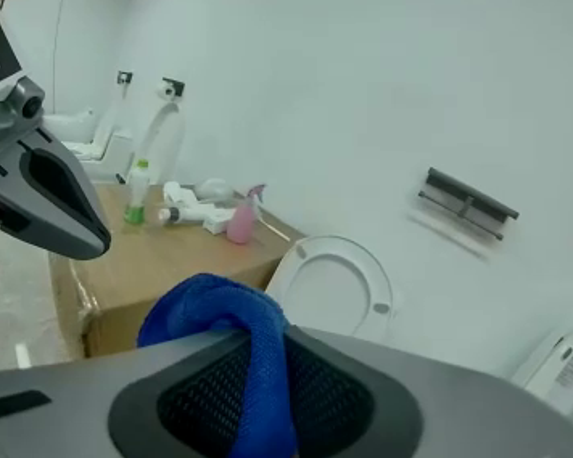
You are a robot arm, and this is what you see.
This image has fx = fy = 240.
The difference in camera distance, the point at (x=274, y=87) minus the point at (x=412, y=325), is 8.5 inches.
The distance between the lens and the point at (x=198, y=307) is 4.2 inches.
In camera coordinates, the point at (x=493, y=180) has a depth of 24.8 inches.
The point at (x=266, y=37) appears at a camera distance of 40.6 inches.
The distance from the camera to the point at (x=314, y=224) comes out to 39.7 inches.
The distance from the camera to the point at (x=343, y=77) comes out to 33.6 inches.
